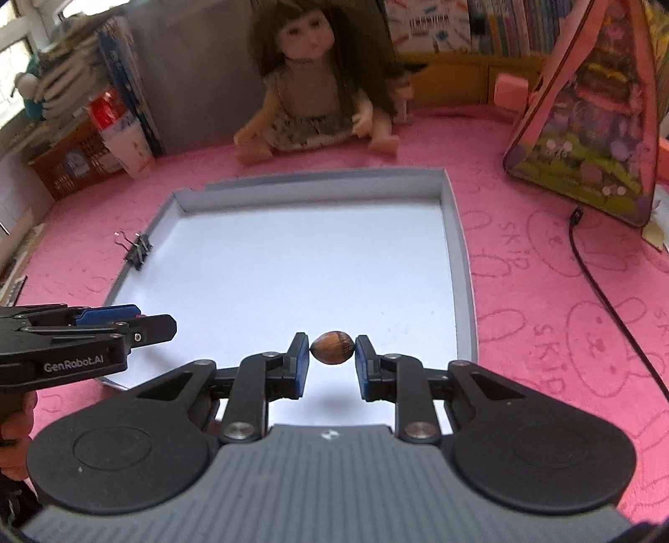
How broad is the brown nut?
approx. 0.8 in

